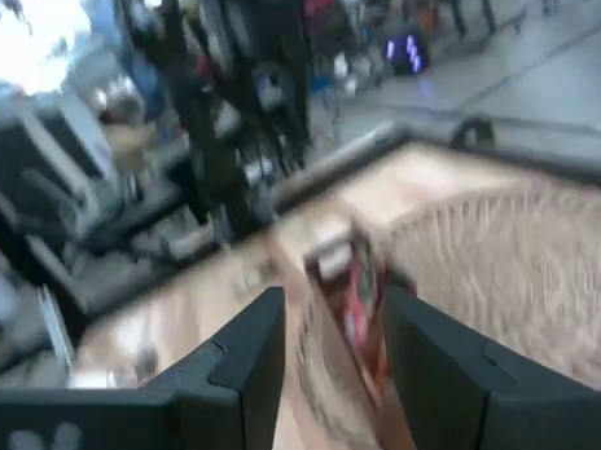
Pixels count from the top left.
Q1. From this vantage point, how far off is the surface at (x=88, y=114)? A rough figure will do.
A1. About 4.2 meters.

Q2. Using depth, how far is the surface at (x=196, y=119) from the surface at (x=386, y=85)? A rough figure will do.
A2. Roughly 4.6 meters.

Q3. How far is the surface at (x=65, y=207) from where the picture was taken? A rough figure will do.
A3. Looks like 3.4 meters.

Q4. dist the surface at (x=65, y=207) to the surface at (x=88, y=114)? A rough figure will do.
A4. Roughly 1.3 meters in a straight line.

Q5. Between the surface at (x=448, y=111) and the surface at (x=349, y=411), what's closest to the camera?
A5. the surface at (x=349, y=411)

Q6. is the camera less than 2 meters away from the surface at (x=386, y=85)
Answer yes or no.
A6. no

